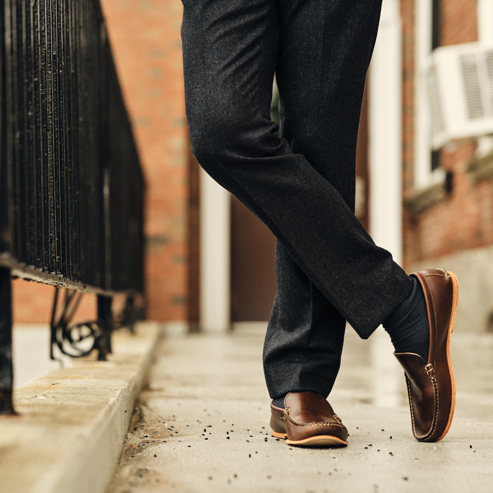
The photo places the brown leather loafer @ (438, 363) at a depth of 1.55 meters.
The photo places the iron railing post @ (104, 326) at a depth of 2.23 meters.
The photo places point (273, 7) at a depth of 1.53 meters.
